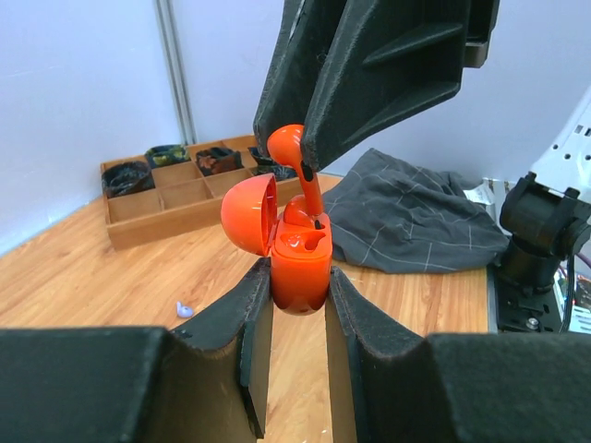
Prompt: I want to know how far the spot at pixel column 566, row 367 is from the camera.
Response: ~3.2 cm

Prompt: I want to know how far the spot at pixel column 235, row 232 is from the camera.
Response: ~11.5 cm

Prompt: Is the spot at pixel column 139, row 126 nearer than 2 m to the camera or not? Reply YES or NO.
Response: YES

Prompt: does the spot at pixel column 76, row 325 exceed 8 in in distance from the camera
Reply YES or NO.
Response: YES

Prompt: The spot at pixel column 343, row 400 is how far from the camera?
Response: ~7.2 cm

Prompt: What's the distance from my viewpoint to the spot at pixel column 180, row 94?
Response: ~89.5 cm

